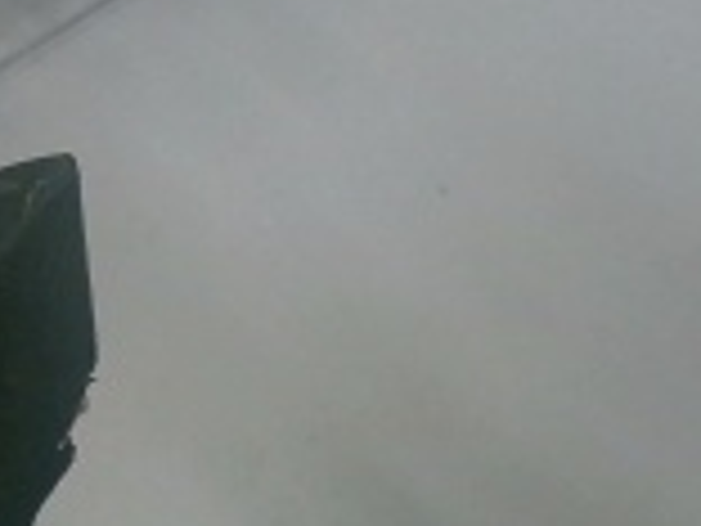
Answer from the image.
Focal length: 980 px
The estimated depth of point (590, 195) from the camera is 20.8 cm.
Of point (536, 406) and point (110, 51), the one in front from the camera's view is point (536, 406).
Point (617, 42) appears at a camera distance of 23.4 cm.
The Euclidean distance from point (590, 195) to point (415, 348) measures 5.3 cm.
The range from the camera to point (532, 321) is 19.1 cm.
In this photo, of point (38, 433) and point (415, 348), the one closer to the camera is point (38, 433).
Measured in 3D, the distance from point (617, 42) to point (536, 406) is 10.1 cm.
